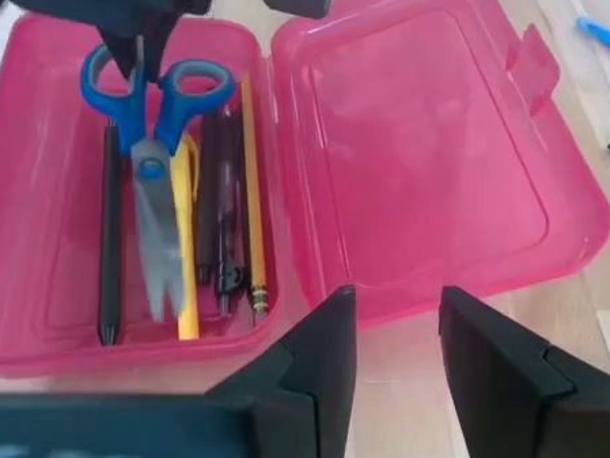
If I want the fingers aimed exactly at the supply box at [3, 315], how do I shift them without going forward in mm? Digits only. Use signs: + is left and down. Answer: +177, +49
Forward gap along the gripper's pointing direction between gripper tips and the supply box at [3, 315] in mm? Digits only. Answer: 84
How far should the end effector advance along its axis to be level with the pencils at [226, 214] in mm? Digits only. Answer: 136
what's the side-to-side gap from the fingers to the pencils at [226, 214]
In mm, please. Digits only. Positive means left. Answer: +82
